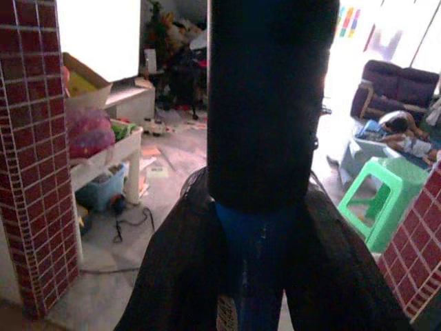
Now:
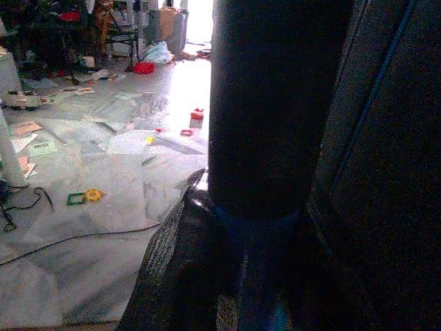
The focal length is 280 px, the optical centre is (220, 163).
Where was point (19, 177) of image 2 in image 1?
[135, 194]
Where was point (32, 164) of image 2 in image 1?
[146, 185]
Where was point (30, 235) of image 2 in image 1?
[131, 252]
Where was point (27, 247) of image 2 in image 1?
[127, 263]
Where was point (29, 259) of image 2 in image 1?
[126, 276]
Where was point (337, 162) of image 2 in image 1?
out of view
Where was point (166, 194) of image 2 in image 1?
hidden
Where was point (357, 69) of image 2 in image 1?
out of view
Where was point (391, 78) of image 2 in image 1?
out of view
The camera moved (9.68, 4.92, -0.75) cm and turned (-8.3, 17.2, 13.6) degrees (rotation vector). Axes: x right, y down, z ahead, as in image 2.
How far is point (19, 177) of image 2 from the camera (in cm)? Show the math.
In image 1: (135, 194)
Lens distortion: small
Without the rotation = (135, 194) rotated by (8.3, -17.2, -13.6) degrees = (40, 188)
Shift in x = 40 − 19 = 21 px
Pixels from centre = 40 − 220 = -180 px
Depth = (focal length × move right − pixels from centre × move ahead) ÷ shift = (280 × 9.68 − (-180) × (-0.75)) ÷ 21 = (2710.4 − 135) ÷ 21 = 2575.4 ÷ 21 = 122.6 cm
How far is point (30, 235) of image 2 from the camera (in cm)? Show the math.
In image 1: (131, 252)
Lens distortion: small
Without the rotation = (131, 252) rotated by (8.3, -17.2, -13.6) degrees = (55, 249)
Shift in x = 55 − 30 = 25 px
Pixels from centre = 55 − 220 = -165 px
Depth = (focal length × move right − pixels from centre × move ahead) ÷ shift = (280 × 9.68 − (-165) × (-0.75)) ÷ 25 = (2710.4 − 123.75) ÷ 25 = 2586.65 ÷ 25 = 103.5 cm
